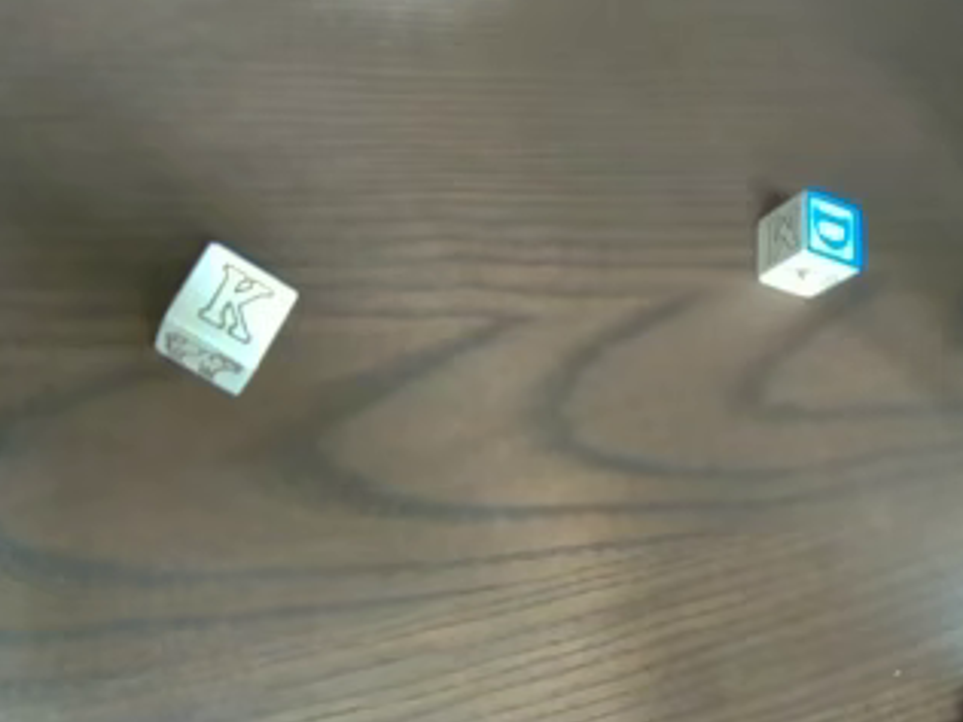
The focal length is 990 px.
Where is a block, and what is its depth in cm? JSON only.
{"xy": [227, 315], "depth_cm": 29.6}
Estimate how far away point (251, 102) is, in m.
0.345
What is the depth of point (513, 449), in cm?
35.9
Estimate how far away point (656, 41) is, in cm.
42.3
